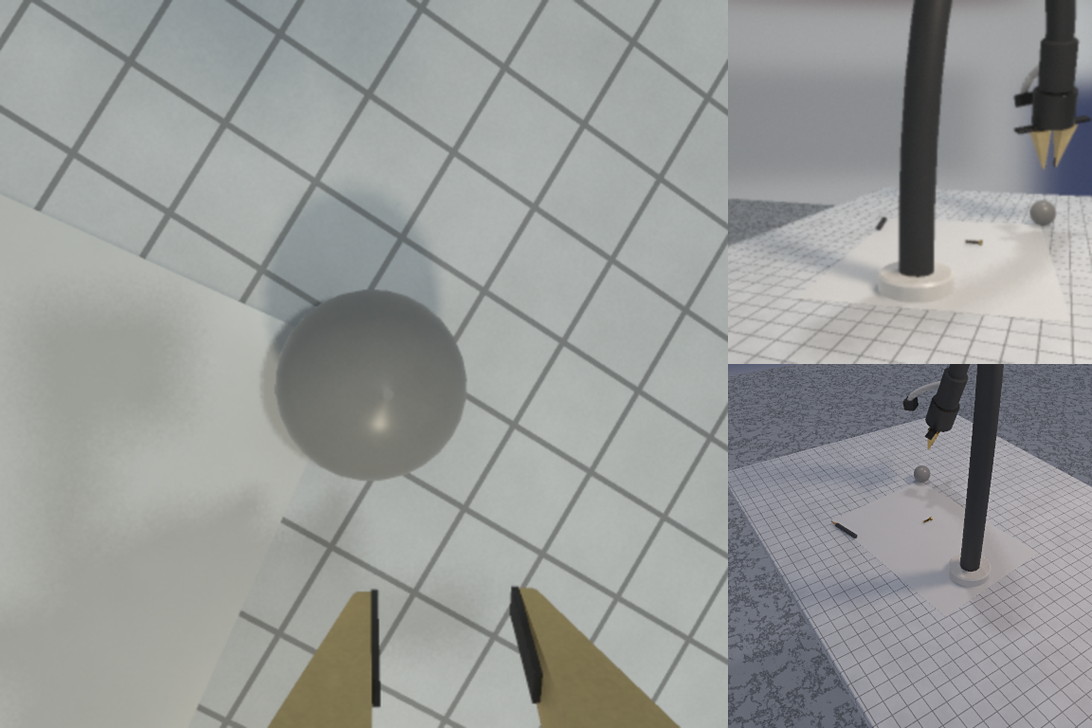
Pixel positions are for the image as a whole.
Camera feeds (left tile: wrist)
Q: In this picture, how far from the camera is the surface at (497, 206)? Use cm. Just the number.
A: 22.4
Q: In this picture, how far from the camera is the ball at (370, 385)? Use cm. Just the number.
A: 17.3
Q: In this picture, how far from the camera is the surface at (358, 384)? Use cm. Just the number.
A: 17.3
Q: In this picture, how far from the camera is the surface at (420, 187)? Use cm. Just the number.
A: 22.0
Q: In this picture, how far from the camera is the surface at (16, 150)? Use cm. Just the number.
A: 20.4
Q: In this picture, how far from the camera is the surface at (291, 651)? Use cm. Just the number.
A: 22.3
